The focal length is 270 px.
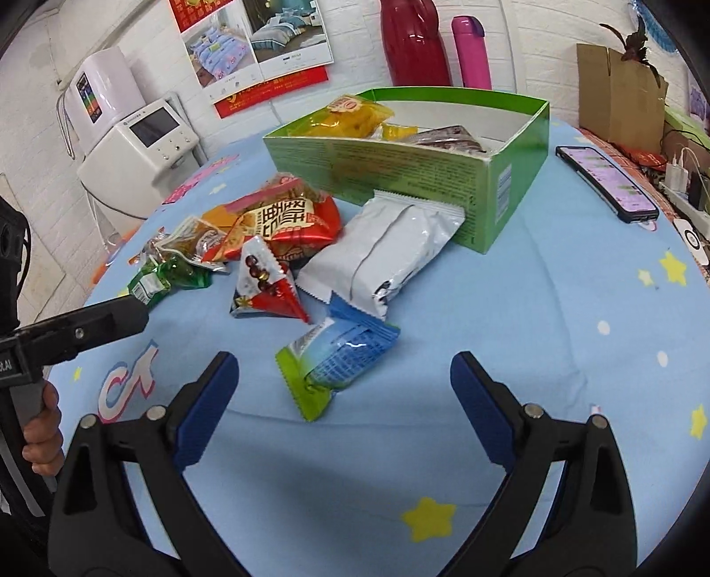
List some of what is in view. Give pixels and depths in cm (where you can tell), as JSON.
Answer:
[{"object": "screen", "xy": [154, 126], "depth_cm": 57.1}, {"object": "small blue-and-green crinkled wrapper", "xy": [337, 355], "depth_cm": 12.1}, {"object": "brown carton", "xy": [621, 98]}, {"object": "small red-and-white triangular packet", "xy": [262, 284], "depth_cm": 16.5}, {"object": "black-cased smartphone", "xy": [607, 184]}, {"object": "open green cardboard box", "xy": [400, 164], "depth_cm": 17.2}]

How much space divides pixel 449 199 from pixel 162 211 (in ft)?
1.877

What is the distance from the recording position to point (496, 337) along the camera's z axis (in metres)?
0.128

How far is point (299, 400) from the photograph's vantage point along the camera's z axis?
129mm

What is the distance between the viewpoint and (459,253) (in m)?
0.176

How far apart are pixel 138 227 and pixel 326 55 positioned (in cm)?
81.0

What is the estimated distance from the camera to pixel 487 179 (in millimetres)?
127

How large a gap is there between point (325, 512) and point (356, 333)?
0.090 metres

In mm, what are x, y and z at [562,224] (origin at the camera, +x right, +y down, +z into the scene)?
(175, -43, 162)

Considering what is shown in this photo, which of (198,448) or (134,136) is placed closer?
(198,448)

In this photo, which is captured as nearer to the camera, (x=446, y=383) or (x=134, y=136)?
(x=446, y=383)

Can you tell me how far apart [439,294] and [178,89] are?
95.5 cm

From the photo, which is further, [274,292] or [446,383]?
[274,292]

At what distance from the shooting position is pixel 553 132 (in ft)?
0.880

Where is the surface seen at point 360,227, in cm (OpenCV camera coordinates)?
(1.2, -3.3, 17.2)

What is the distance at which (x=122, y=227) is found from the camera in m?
0.771

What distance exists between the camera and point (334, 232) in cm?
17.4

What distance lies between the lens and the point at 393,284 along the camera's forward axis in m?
0.146
